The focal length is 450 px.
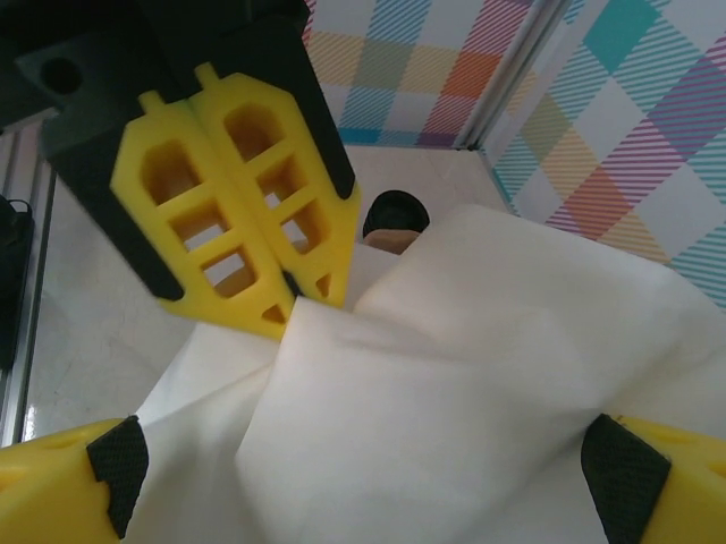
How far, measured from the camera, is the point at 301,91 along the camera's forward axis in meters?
0.09

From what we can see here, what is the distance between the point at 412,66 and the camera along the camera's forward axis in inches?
29.53

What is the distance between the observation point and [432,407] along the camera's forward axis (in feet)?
0.30

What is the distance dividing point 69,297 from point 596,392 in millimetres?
557

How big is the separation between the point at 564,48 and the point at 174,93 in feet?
2.61

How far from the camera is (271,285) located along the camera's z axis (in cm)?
9.9

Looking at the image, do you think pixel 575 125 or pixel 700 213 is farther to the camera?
pixel 575 125

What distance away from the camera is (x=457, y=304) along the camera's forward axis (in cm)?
10.3

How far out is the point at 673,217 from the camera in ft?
1.86

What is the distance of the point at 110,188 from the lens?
79 millimetres

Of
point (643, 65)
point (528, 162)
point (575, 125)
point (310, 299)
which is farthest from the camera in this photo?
point (528, 162)

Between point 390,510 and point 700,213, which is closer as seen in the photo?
point 390,510

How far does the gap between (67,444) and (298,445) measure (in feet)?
0.14

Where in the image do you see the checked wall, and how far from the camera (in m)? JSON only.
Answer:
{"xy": [635, 147], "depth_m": 0.607}

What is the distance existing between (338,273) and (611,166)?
67.1cm

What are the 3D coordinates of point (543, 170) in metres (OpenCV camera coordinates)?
(0.321, -0.178, 0.764)

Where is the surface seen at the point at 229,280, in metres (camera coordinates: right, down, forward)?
(-0.029, 0.002, 0.103)

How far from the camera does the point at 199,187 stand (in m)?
0.09
